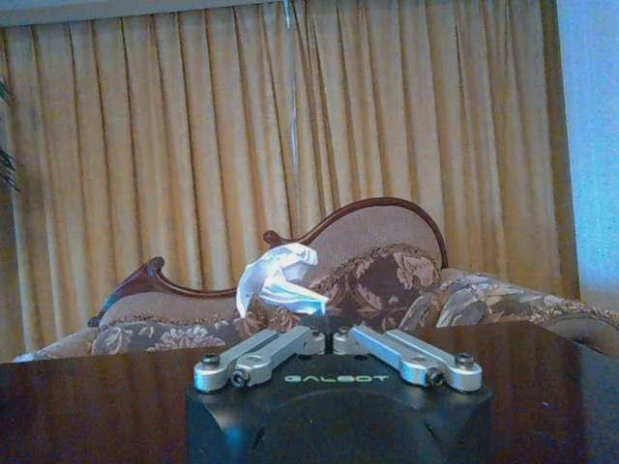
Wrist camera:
1. The spot at (350, 125) closer than the spot at (66, 364)?
[a] No
[b] Yes
[a] No
2. Give me the depth of the spot at (549, 230).
[a] 2.3 m
[b] 1.3 m
[a] 2.3 m
3. Tell me the distance between the camera and the spot at (57, 101).
[a] 3.5 m
[b] 2.3 m
[c] 8.6 m
[d] 5.5 m
[b] 2.3 m
4. How far from the camera would you say the spot at (266, 202) is?
[a] 2.3 m
[b] 4.1 m
[a] 2.3 m
